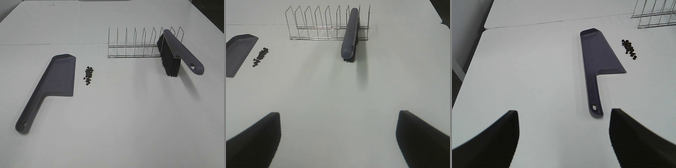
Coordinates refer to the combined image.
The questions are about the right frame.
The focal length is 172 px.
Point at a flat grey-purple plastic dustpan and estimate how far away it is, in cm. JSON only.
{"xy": [600, 56], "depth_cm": 50.0}
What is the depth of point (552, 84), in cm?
45.1
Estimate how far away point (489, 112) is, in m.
0.409
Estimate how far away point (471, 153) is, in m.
0.069
